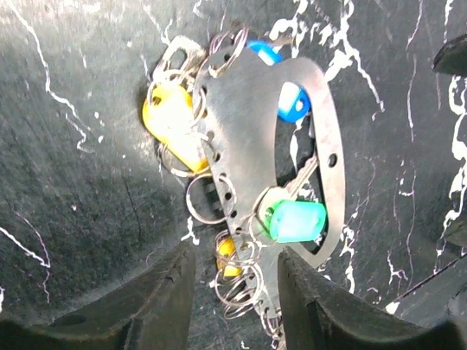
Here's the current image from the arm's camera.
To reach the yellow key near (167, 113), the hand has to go left.
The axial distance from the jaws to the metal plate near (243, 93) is 0.062 m.
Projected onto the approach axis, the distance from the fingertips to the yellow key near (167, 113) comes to 0.043 m.
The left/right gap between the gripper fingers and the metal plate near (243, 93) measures 0.004 m right.
